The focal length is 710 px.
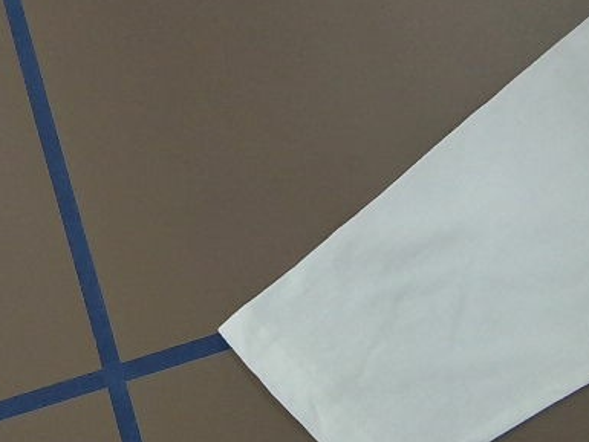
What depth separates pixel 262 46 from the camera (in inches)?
16.06

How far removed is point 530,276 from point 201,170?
0.606ft

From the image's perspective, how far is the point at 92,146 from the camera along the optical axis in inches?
15.31

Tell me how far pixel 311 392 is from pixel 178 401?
69 millimetres

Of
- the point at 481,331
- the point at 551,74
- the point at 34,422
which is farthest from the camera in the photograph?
the point at 551,74

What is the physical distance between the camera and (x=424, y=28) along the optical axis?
0.416m

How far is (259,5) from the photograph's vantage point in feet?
1.357

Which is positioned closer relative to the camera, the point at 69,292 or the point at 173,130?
the point at 69,292

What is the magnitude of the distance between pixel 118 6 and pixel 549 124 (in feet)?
0.825

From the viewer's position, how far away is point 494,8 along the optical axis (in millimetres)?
421

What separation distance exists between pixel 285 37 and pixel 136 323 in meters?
0.181

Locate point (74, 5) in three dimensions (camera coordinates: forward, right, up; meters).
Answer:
(0.408, -0.127, 0.124)

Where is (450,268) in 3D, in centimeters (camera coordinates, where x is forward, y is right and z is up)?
(38.4, 8.3, -2.5)

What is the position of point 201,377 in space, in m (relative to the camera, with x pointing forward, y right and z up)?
(0.364, -0.048, -0.081)

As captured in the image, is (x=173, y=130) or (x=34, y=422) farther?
(x=173, y=130)

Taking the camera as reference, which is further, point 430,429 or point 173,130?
point 173,130

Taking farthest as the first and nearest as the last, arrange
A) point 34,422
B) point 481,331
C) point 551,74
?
1. point 551,74
2. point 481,331
3. point 34,422

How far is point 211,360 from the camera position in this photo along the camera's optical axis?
36.7cm

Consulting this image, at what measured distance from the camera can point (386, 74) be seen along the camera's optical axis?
0.408 metres

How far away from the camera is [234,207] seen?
38.6cm

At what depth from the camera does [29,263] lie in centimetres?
37.2

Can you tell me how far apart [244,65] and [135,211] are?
0.103 m

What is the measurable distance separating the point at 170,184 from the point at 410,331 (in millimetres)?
151
